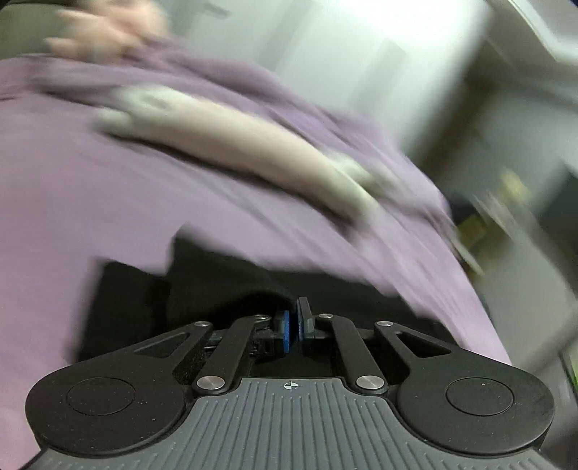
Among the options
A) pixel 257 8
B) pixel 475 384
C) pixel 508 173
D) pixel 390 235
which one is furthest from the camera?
pixel 508 173

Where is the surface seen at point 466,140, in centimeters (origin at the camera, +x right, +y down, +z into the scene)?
(214.9, -119.8, 262.8)

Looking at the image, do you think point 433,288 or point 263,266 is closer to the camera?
point 263,266

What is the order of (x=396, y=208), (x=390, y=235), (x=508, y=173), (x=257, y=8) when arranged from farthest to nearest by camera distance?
(x=508, y=173) > (x=257, y=8) > (x=396, y=208) > (x=390, y=235)

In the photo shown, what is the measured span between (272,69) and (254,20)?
0.433 metres

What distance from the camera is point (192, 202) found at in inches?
16.41

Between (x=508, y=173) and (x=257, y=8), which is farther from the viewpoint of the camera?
(x=508, y=173)

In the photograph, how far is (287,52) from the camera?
5.372ft

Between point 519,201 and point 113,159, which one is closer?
point 113,159

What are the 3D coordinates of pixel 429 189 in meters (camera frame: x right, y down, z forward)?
(0.571, -0.202, 0.991)

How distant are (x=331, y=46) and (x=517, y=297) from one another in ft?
7.679

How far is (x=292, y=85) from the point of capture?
1.791 m

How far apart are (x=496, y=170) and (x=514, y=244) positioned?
2.810 ft

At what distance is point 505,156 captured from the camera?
1.985m

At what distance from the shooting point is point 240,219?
0.443m

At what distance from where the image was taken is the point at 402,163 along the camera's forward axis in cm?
95.8

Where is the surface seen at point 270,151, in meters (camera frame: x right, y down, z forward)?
(-0.038, -0.176, 0.524)

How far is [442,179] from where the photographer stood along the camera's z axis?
2.860 metres

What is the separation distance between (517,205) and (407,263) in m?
2.020

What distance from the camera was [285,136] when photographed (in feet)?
1.785

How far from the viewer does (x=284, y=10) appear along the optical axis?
1.436 m

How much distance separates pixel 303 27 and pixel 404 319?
6.580ft

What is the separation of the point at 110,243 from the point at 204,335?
26.4 cm
